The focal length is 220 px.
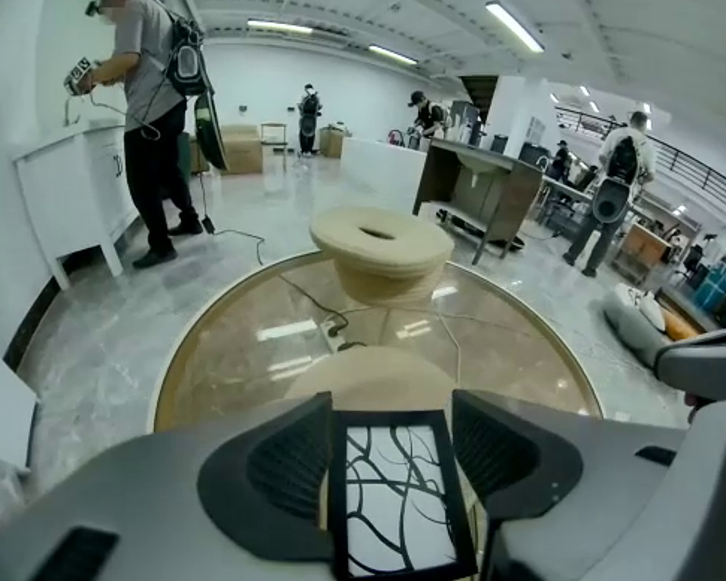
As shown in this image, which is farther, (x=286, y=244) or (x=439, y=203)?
(x=439, y=203)

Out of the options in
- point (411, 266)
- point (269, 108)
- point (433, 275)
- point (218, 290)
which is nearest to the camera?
point (411, 266)

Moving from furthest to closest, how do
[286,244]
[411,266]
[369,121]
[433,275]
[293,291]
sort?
[369,121], [286,244], [293,291], [433,275], [411,266]

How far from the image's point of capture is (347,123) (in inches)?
186.89

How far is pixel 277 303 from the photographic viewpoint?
16.11 inches

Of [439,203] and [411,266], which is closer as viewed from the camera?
[411,266]

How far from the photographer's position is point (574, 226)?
8.753 feet

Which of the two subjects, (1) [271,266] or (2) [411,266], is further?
(1) [271,266]

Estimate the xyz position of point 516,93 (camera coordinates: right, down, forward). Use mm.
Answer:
(3035, -4105, 3048)

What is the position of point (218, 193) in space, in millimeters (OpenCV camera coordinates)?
(-1531, -998, 2080)

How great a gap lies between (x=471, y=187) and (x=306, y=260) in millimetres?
1897

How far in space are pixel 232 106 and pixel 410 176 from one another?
4437 millimetres

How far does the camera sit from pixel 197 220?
138.6 cm

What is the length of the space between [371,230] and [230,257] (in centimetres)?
115.0

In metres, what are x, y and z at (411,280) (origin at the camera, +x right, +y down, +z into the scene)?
(0.068, -0.015, 0.313)

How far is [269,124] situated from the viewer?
2839 millimetres

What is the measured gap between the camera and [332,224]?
32.8cm

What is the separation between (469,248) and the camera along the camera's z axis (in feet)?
5.636

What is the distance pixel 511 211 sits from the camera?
1.303 m

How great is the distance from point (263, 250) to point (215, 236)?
16.31 inches

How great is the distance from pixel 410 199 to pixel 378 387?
2.631 meters

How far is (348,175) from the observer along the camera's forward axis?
3.307m

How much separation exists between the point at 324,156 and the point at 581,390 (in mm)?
5771
